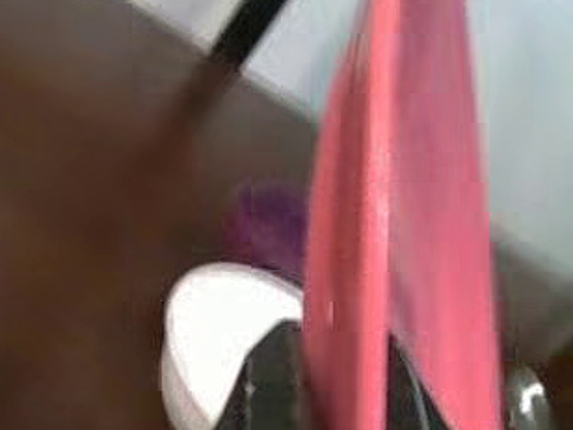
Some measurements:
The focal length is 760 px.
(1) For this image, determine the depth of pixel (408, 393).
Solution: Close to 0.080 meters.
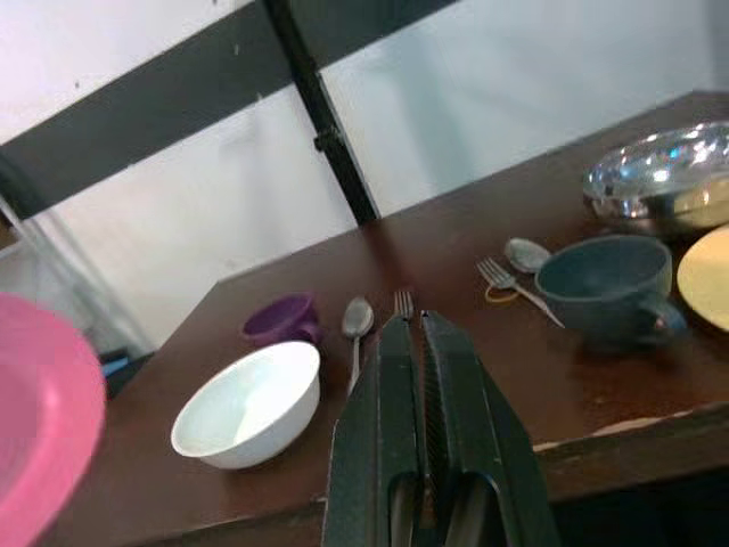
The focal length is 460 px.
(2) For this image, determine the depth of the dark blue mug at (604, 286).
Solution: Close to 0.381 meters.
